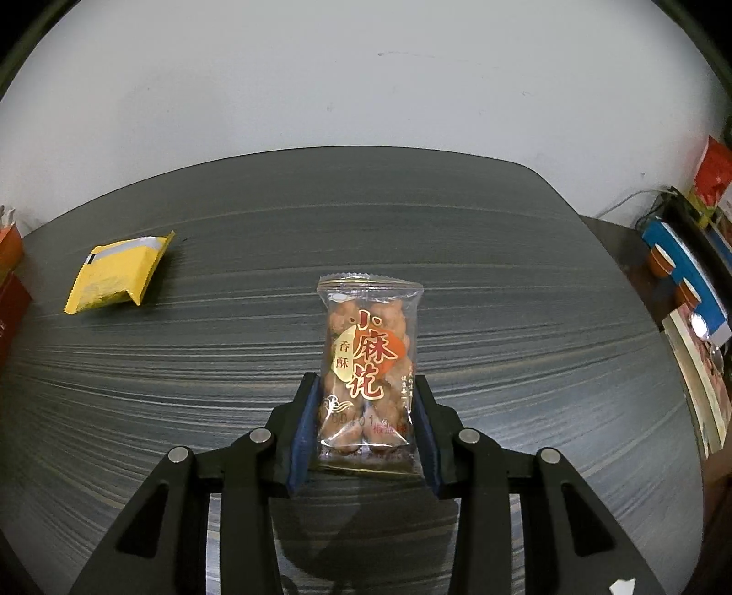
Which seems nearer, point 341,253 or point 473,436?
point 473,436

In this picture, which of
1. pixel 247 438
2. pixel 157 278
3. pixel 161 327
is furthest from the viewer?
pixel 157 278

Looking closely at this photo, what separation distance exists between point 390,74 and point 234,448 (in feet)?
1.17

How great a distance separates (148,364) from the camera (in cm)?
12.5

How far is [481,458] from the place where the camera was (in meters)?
0.06

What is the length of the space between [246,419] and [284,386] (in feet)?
0.08

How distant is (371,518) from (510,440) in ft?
0.24

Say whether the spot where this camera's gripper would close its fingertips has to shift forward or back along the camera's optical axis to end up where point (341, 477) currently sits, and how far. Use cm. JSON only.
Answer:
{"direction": "back", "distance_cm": 2.6}

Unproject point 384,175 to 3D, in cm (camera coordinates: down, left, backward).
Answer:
(-13.1, -1.9, -25.9)

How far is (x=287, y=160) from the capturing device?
0.919 feet

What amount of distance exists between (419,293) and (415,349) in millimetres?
35

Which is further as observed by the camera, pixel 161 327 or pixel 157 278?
pixel 157 278

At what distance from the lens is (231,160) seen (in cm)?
28.8

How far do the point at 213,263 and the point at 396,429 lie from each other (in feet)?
0.52

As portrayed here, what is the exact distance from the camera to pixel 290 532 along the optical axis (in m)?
0.09

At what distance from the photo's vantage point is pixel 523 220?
0.23m

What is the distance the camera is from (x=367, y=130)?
29.5cm

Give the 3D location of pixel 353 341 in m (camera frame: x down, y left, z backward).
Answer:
(0.013, 0.004, -0.113)

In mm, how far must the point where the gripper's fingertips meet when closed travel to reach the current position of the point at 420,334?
41

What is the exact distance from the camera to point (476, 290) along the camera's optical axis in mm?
170

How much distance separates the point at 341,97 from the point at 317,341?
0.930ft

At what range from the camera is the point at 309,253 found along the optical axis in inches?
7.21

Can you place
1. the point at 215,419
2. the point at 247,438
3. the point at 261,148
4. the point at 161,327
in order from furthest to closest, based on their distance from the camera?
the point at 261,148, the point at 161,327, the point at 215,419, the point at 247,438

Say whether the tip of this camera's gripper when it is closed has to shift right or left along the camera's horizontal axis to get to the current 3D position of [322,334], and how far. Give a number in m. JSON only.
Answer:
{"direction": "left", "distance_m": 0.023}

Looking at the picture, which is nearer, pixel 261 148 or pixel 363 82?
pixel 363 82

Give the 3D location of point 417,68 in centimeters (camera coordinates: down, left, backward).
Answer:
(-27.3, -6.0, -23.2)

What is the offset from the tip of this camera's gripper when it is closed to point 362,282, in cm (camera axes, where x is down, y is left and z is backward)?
(-4.9, 0.3, -1.0)
